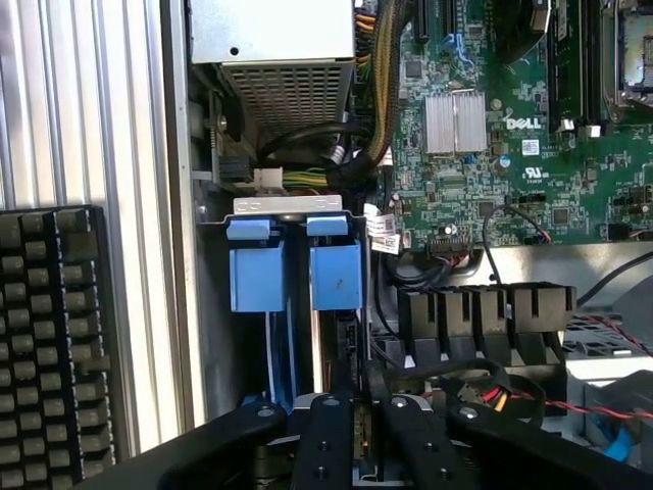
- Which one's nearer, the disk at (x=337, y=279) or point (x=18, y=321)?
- Pretty sure it's the disk at (x=337, y=279).
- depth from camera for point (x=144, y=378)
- Looks like 0.330m.
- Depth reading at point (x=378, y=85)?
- Somewhere near 0.223m.
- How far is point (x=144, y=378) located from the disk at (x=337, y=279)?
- Roughly 0.244m.
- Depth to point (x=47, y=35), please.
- Somewhere near 0.316m.
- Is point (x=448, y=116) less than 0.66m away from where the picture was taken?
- Yes.
